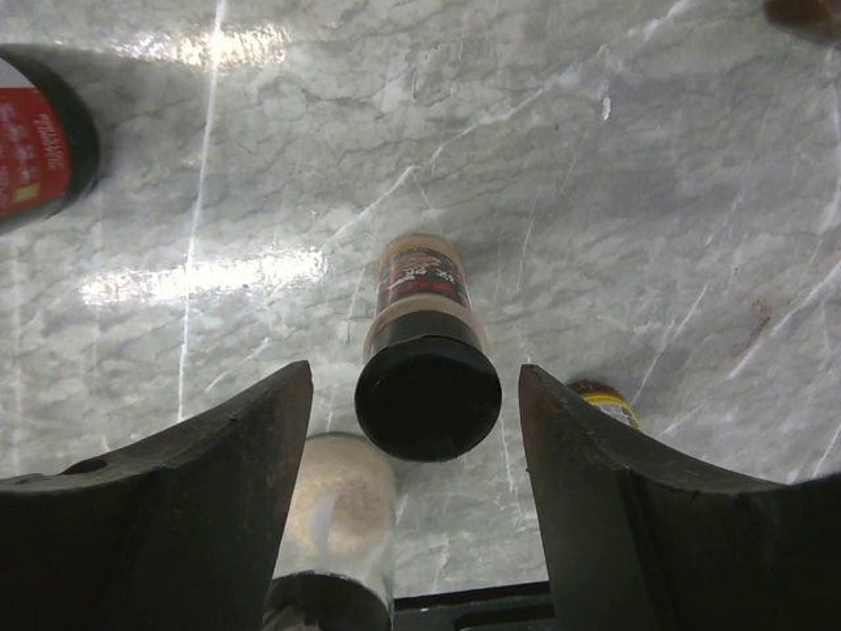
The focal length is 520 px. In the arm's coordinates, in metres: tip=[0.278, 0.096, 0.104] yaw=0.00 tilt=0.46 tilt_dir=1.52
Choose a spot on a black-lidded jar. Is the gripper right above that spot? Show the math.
Black-lidded jar: pixel (47, 132)
Where the gripper would land: (412, 377)
Gap right in the picture ≈ -0.125 m
Gap up in the picture ≈ 0.064 m
Picture right, in the arm's axes = (cos(yaw), sin(yaw)) = (cos(0.00), sin(0.00)) = (1.000, 0.000)
Picture up, in the arm's axes = (-sin(yaw), cos(yaw)) = (0.000, 1.000)
Move = gap right × picture right + gap up × picture up = -0.125 × (1.000, 0.000) + 0.064 × (0.000, 1.000) = (-0.125, 0.064) m
New position = tip + move = (0.278, 0.096) + (-0.125, 0.064) = (0.153, 0.160) m
Length of the move = √((-0.125)² + 0.064²) = 0.140 m
Lined up (within 0.02 m)? 0.140 ≥ 0.02, so no
